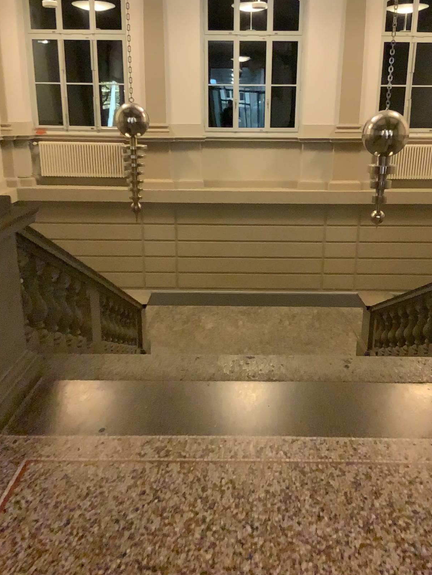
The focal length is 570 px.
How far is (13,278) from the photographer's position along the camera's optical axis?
2669 mm

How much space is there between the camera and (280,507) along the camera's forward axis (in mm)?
2055

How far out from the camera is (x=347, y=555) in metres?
1.82

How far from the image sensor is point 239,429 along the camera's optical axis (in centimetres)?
261

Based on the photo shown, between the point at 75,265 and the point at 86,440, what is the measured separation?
2009mm

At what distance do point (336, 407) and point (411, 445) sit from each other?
414mm

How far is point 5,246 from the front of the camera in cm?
257

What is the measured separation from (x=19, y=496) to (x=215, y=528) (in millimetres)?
737

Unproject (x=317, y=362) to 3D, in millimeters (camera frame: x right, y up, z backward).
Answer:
(581, -428, -3259)

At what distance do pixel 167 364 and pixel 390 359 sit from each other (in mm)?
1279

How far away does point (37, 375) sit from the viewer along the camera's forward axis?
3.03m

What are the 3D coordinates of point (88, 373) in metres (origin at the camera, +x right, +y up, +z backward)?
(-0.68, -0.46, -3.08)

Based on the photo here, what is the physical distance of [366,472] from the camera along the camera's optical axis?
7.38 feet

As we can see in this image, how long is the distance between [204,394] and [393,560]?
1257mm

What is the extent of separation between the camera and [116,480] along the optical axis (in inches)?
87.0

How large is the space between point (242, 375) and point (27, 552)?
4.73 feet

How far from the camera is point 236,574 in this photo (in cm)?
176

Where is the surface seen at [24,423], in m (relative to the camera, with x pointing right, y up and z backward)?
(-0.86, -0.61, -2.60)
